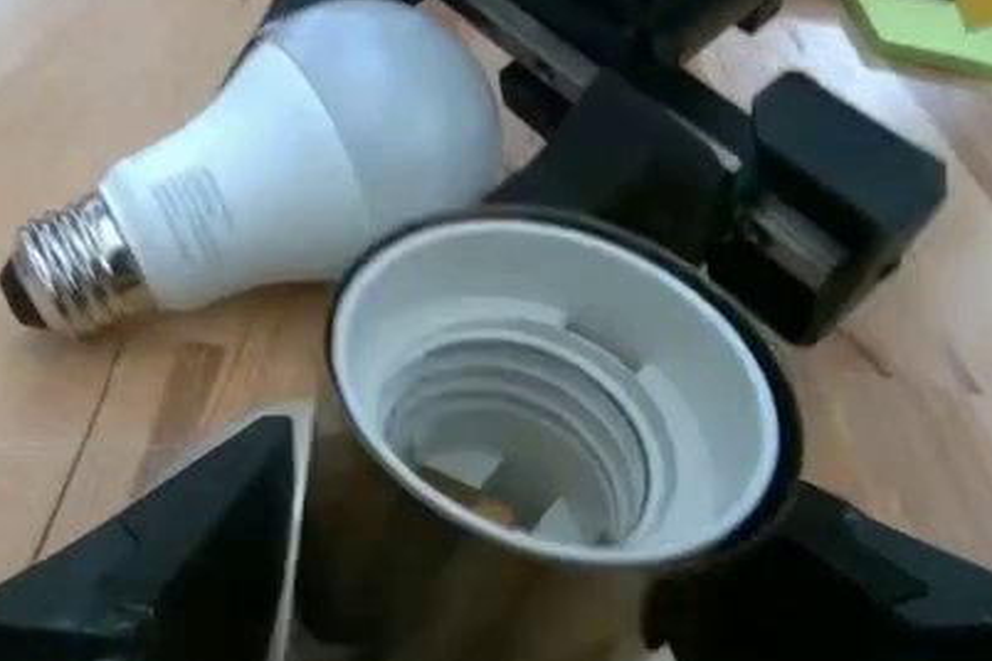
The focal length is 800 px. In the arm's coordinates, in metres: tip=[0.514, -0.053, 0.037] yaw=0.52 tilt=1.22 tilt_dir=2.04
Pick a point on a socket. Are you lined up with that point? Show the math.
Socket: pixel (544, 425)
Going straight down, the gripper lands at: (462, 460)
Error right in the picture ≈ 0.005 m
Error up in the picture ≈ -0.007 m (measured in the arm's xy plane; from this camera angle, the point appears above the landing spot)
Picture right, in the arm's axes = (cos(yaw), sin(yaw)) = (cos(0.52), sin(0.52)) = (0.868, 0.497)
Picture up, in the arm's axes = (-sin(yaw), cos(yaw)) = (-0.497, 0.868)
Move = error right * picture right + error up * picture up = 0.005 * (0.868, 0.497) + (-0.007) * (-0.497, 0.868) = (0.008, -0.004) m
Target = tip + move = (0.514, -0.053) + (0.008, -0.004) = (0.522, -0.057) m
Length of the move = sqrt(0.008^2 + (-0.004)^2) = 0.009 m
Lined up (within 0.02 m)? 0.009 < 0.02, so yes
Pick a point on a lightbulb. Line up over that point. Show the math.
Lightbulb: pixel (297, 141)
Going straight down, the gripper lands at: (462, 460)
Error right in the picture ≈ -0.030 m
Error up in the picture ≈ 0.070 m
Picture right, in the arm's axes = (cos(yaw), sin(yaw)) = (cos(0.52), sin(0.52)) = (0.868, 0.497)
Picture up, in the arm's axes = (-sin(yaw), cos(yaw)) = (-0.497, 0.868)
Move = error right * picture right + error up * picture up = -0.030 * (0.868, 0.497) + 0.070 * (-0.497, 0.868) = (-0.061, 0.046) m
Target = tip + move = (0.514, -0.053) + (-0.061, 0.046) = (0.453, -0.007) m
Length of the move = sqrt((-0.061)^2 + 0.046^2) = 0.076 m
Lined up before moving (within 0.02 m)? 0.076 >= 0.02, so no
